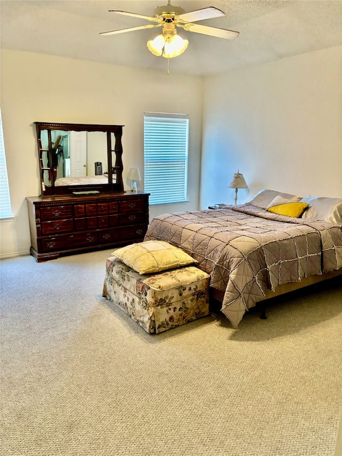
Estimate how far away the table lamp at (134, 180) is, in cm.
534.8
